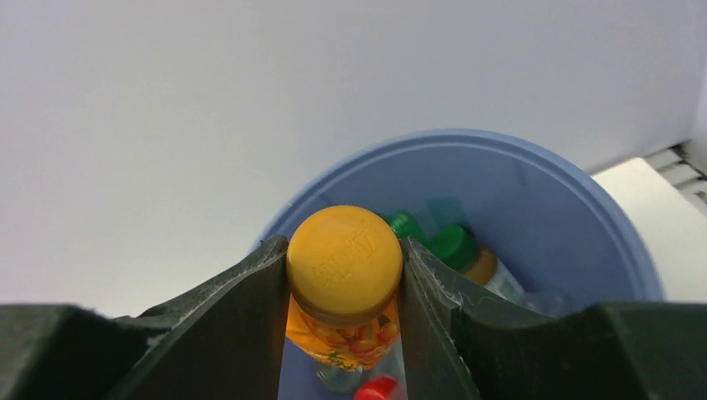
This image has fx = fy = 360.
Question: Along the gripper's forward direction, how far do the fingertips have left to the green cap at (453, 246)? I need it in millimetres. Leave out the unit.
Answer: 80

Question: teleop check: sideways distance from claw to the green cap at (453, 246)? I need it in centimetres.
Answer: right by 8.7

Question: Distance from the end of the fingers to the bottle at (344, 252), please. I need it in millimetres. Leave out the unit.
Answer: 37

